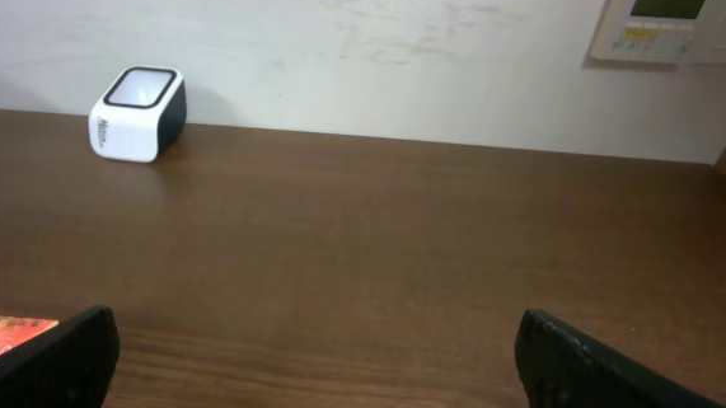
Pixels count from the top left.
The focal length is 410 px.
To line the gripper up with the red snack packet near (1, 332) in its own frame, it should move 0.20 m to the left and 0.12 m down.
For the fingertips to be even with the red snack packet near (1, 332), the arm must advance 0.12 m.
